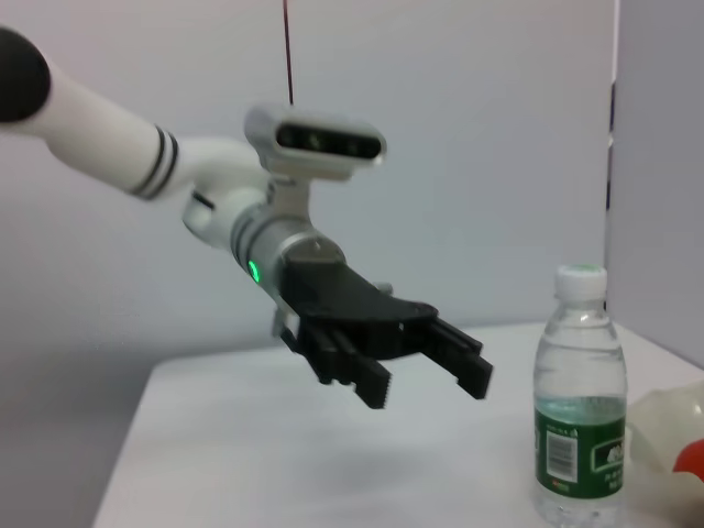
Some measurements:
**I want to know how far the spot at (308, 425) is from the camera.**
63.3 cm.

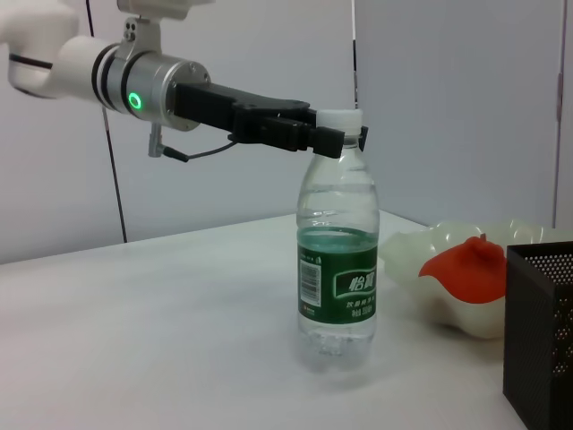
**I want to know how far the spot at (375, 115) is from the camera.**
87.7 cm.

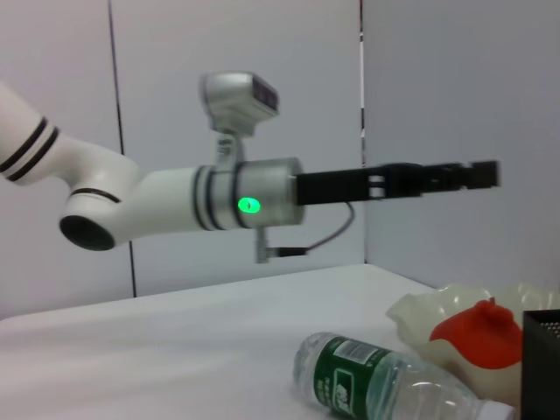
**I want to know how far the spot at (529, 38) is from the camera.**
59.1 cm.

